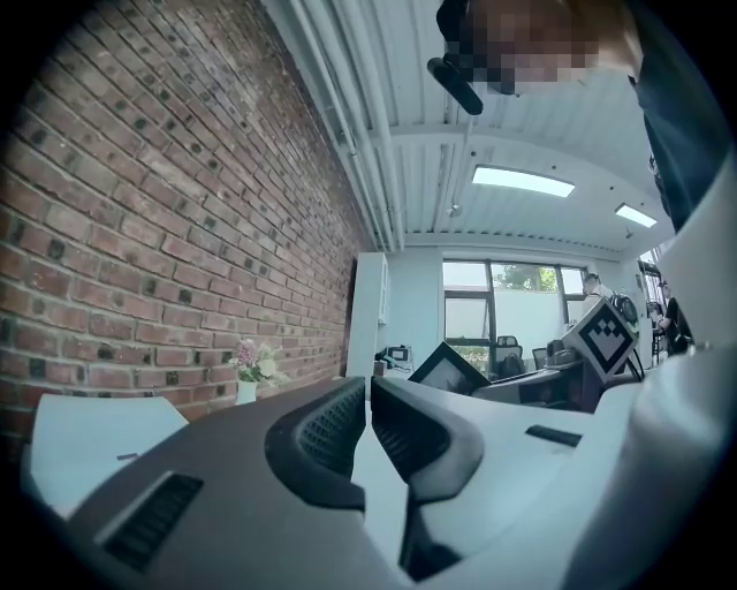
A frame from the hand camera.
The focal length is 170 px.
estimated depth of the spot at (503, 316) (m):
2.82
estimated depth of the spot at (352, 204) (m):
1.75
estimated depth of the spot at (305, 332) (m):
1.02
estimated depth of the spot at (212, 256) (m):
0.45
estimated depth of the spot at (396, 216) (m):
2.05
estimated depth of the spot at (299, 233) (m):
0.92
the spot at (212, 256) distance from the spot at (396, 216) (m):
2.00
